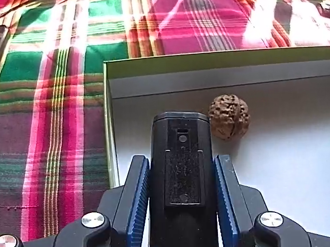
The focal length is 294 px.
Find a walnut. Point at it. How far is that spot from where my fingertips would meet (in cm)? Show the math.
Where the fingertips would meet: pixel (180, 165), depth ≈ 13.1 cm
Walnut: pixel (229, 117), depth ≈ 17.3 cm
Ahead = object depth − fingertip depth = 17.3 − 13.1 = 4.2 cm
Right of the fingertips ≈ 2.9 cm
Down from the fingertips ≈ -1.8 cm
Total distance = √(ahead² + right² + down²) = √(4.2² + 2.9² + (-1.8)²) = 5.4 cm
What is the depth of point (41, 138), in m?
0.178
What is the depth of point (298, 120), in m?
0.202
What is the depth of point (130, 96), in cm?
20.3
